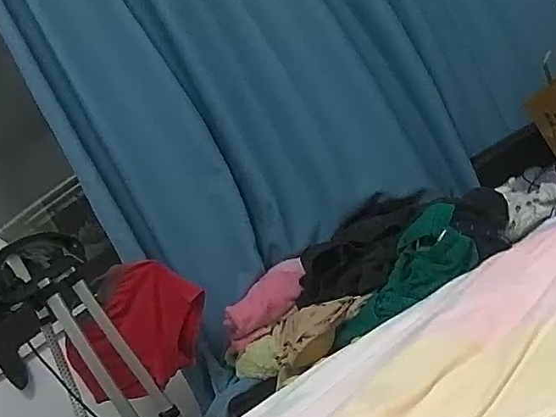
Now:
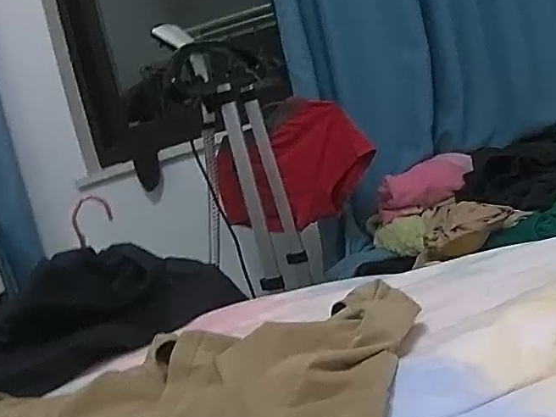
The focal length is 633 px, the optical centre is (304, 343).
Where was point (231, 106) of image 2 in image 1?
[56, 298]
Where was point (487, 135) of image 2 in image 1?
[312, 231]
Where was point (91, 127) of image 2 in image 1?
out of view
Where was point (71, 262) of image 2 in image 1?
out of view
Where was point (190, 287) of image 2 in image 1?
out of view
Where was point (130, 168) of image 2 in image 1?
out of view
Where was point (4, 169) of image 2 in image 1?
out of view
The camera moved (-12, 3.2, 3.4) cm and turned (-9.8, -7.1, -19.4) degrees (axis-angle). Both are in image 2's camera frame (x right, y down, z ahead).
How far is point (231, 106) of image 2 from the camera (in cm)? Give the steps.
Match in image 1: (56, 298)
Lens distortion: too large to triangulate
Estimated depth ≈ 119.1 cm
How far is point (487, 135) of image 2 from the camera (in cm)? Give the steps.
Match in image 1: (312, 231)
Lens distortion: too large to triangulate
Estimated depth ≈ 157.1 cm
